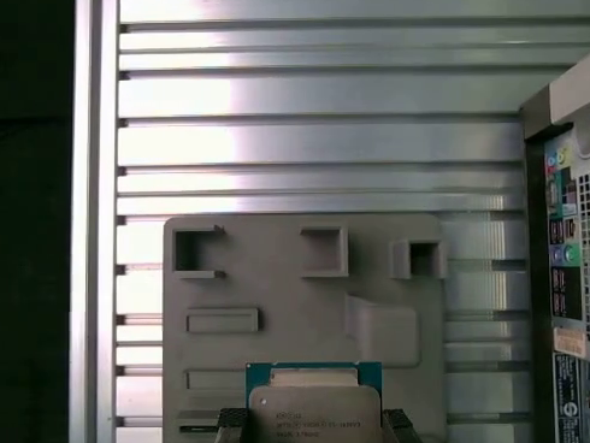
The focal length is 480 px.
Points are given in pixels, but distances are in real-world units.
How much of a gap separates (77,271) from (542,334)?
14.22 inches

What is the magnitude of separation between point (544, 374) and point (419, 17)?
297 mm

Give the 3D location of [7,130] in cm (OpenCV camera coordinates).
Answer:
(-74.4, -23.6, 122.1)

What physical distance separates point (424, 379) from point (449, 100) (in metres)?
0.223

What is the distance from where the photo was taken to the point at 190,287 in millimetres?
371

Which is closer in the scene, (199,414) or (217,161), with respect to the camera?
(199,414)

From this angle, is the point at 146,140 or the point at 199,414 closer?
the point at 199,414

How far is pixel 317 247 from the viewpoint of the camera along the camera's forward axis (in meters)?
0.373

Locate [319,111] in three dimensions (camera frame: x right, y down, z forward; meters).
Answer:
(0.020, -0.089, 0.390)

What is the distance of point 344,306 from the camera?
0.369 m

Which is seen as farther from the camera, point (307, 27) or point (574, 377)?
point (307, 27)

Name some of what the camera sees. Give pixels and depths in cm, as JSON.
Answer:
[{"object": "cpu", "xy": [313, 439], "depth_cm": 14.8}]

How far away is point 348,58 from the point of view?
0.395m

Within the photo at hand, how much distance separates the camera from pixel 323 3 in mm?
399

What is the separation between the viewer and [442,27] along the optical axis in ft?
1.304

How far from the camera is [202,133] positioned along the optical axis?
15.29 inches

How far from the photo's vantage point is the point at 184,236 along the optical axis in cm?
35.5

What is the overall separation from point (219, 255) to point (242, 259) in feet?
0.060
